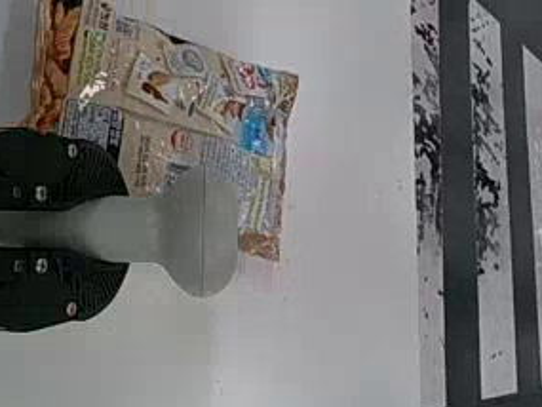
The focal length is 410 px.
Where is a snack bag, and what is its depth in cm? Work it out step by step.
Pixel: (181, 109)
Endpoints: (34, 67), (284, 169)
Span in the image = √((284 − 34)² + (169 − 67)²) = 270 px
Actual span ≈ 19.5 cm
Depth = focal length × actual span / span in the image = 410 × 19.5 / 270 = 29.6 cm
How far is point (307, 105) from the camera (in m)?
0.435
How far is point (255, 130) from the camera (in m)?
0.323
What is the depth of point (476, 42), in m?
2.403
